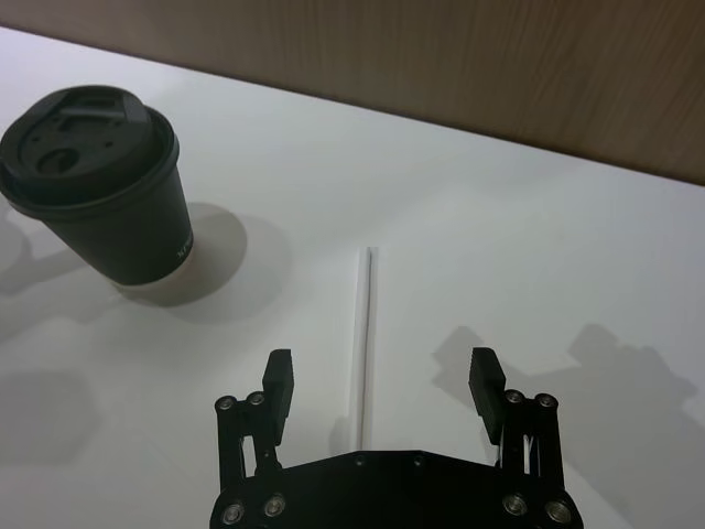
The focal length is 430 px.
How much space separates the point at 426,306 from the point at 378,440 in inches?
3.57

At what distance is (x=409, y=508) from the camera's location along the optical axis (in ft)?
0.325

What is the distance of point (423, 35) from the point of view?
1.129ft

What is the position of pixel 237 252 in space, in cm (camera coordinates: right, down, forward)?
(-8.3, -0.8, 30.7)

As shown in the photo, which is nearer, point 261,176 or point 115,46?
point 261,176

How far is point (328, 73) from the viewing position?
402 millimetres

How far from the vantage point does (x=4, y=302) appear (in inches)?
10.95

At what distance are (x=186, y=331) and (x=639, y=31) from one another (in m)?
0.359

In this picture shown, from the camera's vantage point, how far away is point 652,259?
0.311 metres

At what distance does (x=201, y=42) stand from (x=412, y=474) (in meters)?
0.450

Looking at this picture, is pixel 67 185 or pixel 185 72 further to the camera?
pixel 185 72

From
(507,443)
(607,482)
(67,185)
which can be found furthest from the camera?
(607,482)

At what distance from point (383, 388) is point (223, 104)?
0.316m

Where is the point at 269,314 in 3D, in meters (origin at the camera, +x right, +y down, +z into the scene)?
(-0.055, 0.032, 0.277)

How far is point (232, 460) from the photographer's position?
0.434ft

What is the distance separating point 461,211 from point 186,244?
0.201m

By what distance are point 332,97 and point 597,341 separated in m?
0.313

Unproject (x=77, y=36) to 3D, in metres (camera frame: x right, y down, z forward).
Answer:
(-0.307, -0.253, 0.475)

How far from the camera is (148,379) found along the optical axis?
250 mm

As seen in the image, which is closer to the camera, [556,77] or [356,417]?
[356,417]

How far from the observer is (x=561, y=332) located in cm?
27.4

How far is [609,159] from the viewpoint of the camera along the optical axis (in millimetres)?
367

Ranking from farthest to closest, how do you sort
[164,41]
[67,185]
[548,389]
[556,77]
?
[164,41] → [556,77] → [548,389] → [67,185]
